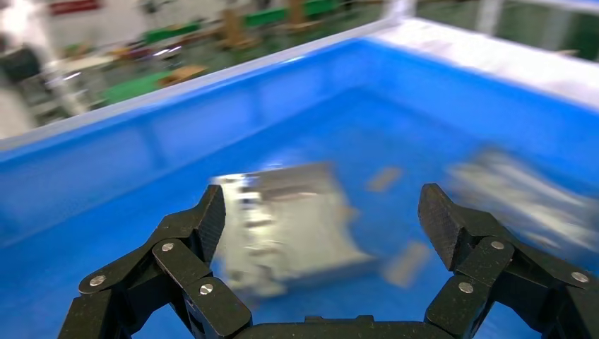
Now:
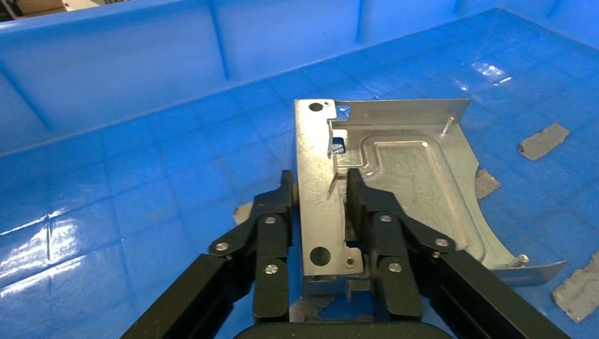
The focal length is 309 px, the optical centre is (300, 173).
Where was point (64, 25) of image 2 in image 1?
[25, 152]
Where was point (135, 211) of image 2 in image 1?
hidden
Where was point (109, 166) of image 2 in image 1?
[64, 253]
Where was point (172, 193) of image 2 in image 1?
hidden
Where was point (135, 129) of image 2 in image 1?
[83, 219]
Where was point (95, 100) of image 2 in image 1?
[47, 202]
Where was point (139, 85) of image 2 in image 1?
[85, 184]
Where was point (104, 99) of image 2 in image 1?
[54, 200]
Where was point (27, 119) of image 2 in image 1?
out of view
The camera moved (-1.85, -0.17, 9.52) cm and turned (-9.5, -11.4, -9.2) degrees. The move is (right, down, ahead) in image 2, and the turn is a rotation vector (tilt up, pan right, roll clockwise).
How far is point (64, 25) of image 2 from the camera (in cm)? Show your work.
Match in image 1: (25, 152)
Lens distortion: small
Corrected for the turn = (25, 152) rotated by (9.5, 11.4, 9.2) degrees = (122, 71)
Shift in x = 122 - 64 = 58 px
Pixels from centre = 122 - 300 = -178 px
Depth = (focal length * move right - pixels from centre * move ahead) / shift = (309 * (-1.85) - (-178) * 9.52) / 58 = (-571.65 - (-1694.56)) / 58 = 1122.91 / 58 = 19.4 cm
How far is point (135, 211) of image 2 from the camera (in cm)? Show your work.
Match in image 1: hidden, so can't triangulate
Depth ≈ 21.0 cm
